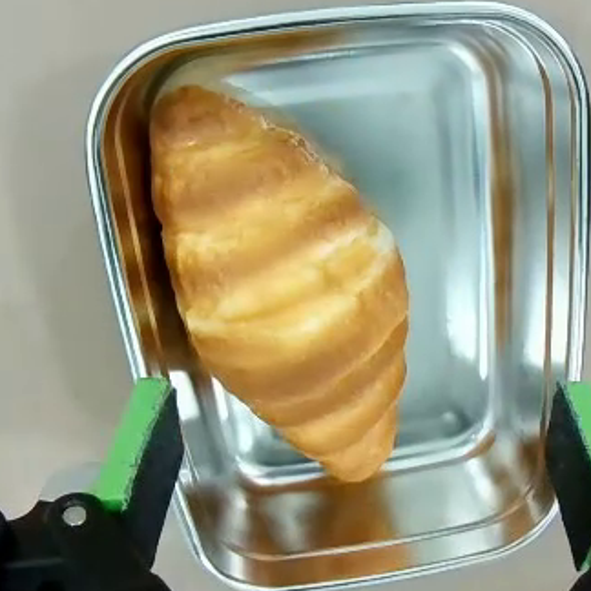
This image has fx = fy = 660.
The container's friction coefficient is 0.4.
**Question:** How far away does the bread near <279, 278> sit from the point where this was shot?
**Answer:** Maybe 0.176 meters.

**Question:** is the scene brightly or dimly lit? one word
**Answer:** Brightly

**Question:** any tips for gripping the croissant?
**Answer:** Grip gently around the middle

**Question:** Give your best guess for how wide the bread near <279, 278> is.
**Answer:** Just about 0.066 meters.

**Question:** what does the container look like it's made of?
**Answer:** Shiny metal, likely stainless steel

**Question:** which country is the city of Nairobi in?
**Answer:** Nairobi is in Kenya.

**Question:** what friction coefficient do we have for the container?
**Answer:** 0.4

